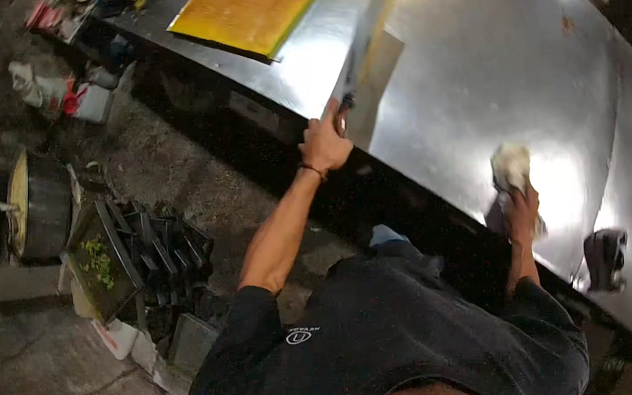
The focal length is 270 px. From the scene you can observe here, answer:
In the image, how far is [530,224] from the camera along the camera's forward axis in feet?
1.54

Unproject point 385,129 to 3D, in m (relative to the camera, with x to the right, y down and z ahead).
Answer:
(0.156, -0.152, 0.584)

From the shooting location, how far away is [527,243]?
0.45 metres

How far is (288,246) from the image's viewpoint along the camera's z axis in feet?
1.38

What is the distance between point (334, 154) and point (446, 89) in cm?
35.7

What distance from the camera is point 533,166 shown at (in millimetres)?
497

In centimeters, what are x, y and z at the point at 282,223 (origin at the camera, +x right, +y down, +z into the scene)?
(-5.1, 4.0, 41.2)

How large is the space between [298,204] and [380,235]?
1.329ft

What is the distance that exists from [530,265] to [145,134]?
202.1 centimetres

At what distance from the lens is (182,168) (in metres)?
1.45

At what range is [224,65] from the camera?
2.104ft

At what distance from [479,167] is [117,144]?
6.947 ft

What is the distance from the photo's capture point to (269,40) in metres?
0.62

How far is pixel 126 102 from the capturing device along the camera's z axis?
1574mm

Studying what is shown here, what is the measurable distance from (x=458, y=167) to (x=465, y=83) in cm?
22.1

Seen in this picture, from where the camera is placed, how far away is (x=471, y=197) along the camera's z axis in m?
0.55

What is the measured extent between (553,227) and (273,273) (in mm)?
655

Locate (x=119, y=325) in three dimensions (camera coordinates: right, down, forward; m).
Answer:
(-1.218, 0.809, 1.197)
